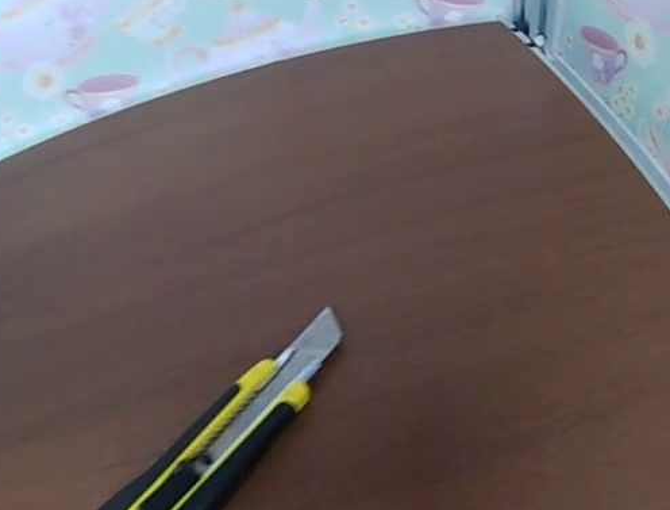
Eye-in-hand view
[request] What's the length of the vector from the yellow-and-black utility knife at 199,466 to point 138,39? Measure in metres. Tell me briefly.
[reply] Around 0.359 m.
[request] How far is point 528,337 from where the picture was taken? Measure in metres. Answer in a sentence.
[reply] Point 528,337 sits about 0.264 m away.
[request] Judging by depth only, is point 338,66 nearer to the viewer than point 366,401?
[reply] no
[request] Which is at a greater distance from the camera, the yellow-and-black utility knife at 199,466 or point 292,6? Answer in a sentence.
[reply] I'd go with point 292,6.
